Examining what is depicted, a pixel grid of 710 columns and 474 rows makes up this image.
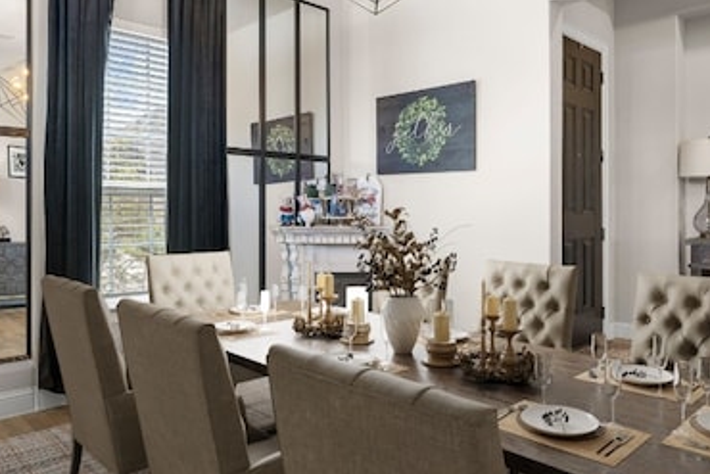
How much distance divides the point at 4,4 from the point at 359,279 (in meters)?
3.02

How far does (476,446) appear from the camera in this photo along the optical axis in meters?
0.85

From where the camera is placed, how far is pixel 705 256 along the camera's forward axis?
488 centimetres

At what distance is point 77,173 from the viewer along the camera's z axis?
361 centimetres

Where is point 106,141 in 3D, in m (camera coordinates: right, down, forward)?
(-1.69, -0.66, 3.95)

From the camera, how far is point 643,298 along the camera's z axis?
8.03ft

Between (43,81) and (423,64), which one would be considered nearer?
(43,81)

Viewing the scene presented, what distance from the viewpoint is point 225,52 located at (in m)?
4.35

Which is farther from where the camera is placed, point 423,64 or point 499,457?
point 423,64

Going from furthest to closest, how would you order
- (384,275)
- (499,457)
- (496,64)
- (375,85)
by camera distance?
1. (375,85)
2. (496,64)
3. (384,275)
4. (499,457)

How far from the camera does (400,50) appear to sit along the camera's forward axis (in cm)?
496

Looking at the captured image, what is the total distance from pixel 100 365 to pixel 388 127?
11.6 feet

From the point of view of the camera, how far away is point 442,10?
4.64 meters

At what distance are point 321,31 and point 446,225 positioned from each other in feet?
6.83

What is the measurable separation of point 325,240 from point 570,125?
6.83ft

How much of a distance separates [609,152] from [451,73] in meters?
1.69

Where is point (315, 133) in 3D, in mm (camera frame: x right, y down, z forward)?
(-349, -916, 5138)

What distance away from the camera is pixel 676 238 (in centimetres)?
519

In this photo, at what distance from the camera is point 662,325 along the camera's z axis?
2.37 metres

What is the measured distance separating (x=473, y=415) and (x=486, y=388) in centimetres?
103

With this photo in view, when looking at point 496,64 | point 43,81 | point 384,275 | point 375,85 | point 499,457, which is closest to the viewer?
point 499,457

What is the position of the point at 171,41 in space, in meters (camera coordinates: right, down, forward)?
(-1.29, -1.38, 4.04)
